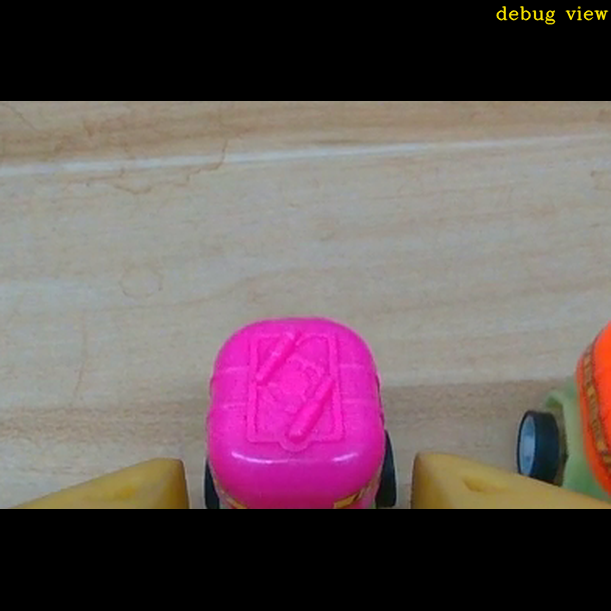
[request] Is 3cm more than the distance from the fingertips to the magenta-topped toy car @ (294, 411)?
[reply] yes
